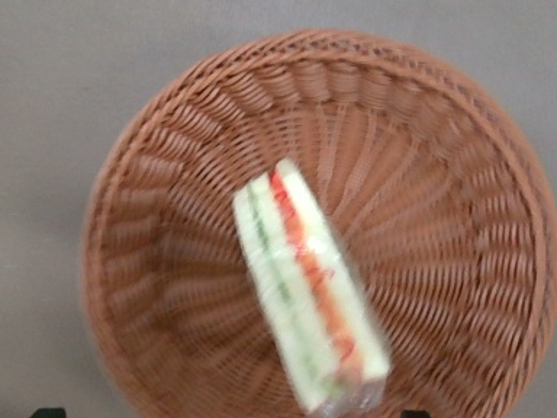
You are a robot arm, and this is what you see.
depth of the sandwich at pixel (312, 285)
No need to be exact.
=> approximately 299 millimeters
what is distance of the basket at pixel (450, 129) to the camera
No need to be exact.
=> approximately 346 millimeters
distance from camera to the surface at (466, 203)? No need to be exact.
=> approximately 373 millimeters
